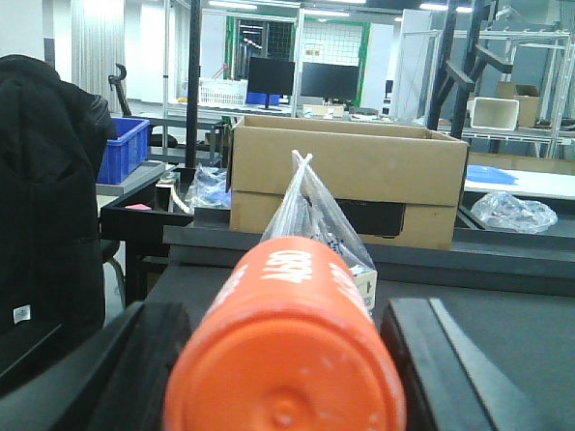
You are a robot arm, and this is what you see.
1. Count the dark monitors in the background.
Two monitors.
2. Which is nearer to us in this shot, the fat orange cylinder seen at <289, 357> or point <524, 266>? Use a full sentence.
In the comparison between the fat orange cylinder seen at <289, 357> and point <524, 266>, the closer to the camera is the fat orange cylinder seen at <289, 357>.
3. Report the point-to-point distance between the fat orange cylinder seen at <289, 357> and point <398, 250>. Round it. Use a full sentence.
The actual distance between the fat orange cylinder seen at <289, 357> and point <398, 250> is close to 89 cm.
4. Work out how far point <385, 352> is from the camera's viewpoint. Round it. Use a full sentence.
The distance between the lens and point <385, 352> is 8 cm.
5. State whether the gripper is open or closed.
The gripper is partly open, with its dark fingers on either side of the orange object.
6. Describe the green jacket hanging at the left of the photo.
The garment-like item at the left is black, not green.
